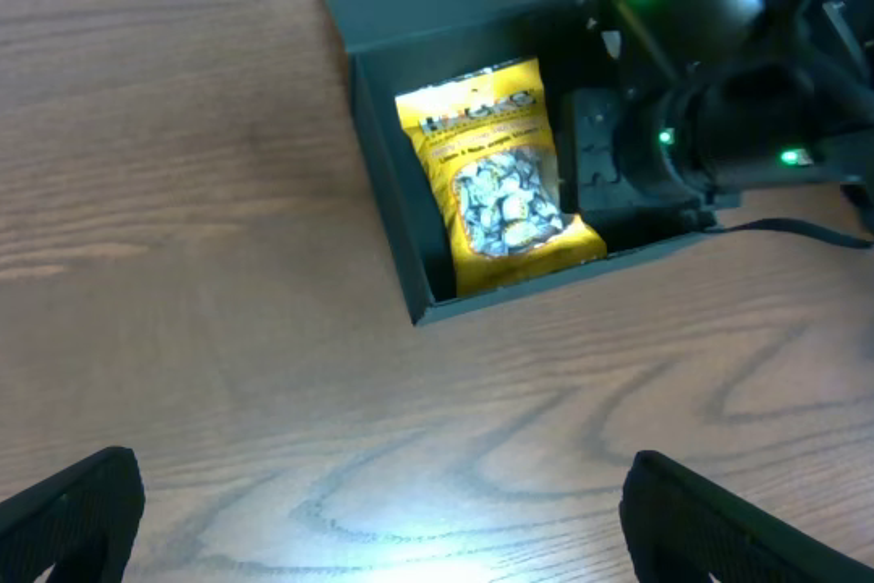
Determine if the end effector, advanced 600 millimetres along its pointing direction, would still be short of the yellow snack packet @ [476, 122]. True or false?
False
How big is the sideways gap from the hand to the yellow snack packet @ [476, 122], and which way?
Something like 2.9 inches to the right.
